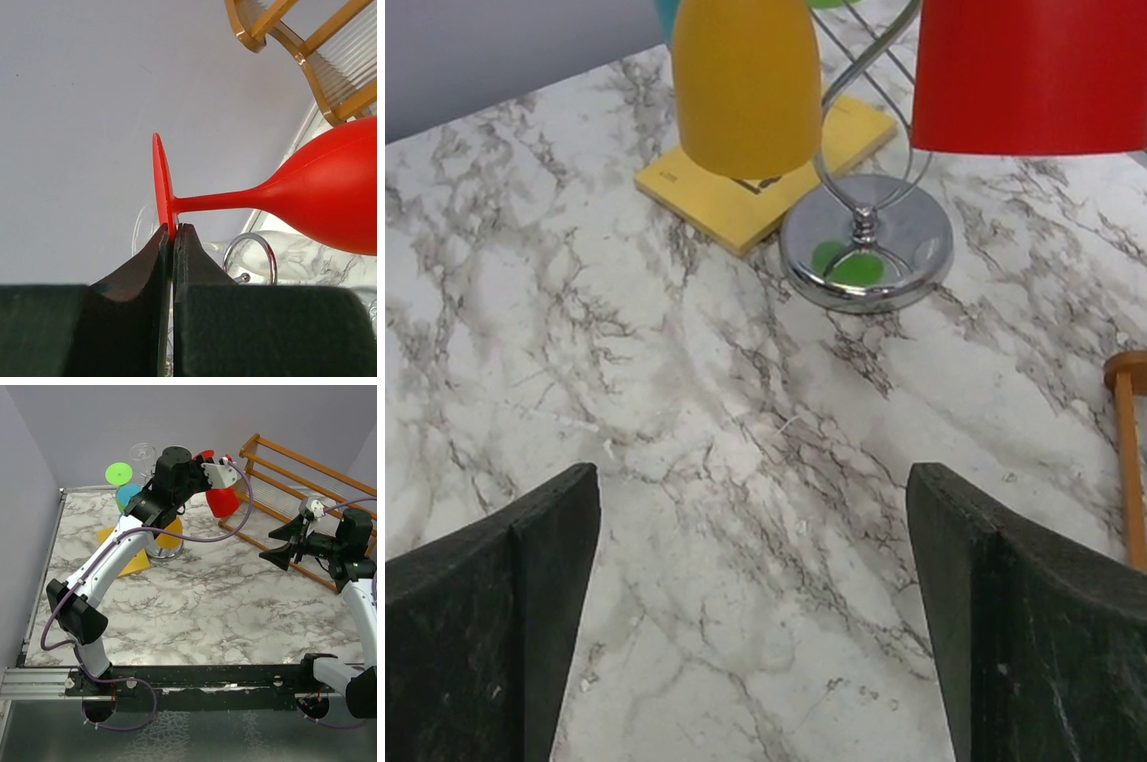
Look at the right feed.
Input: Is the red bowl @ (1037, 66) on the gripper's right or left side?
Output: right
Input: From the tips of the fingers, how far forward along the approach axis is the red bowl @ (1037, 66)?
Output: approx. 12.1cm
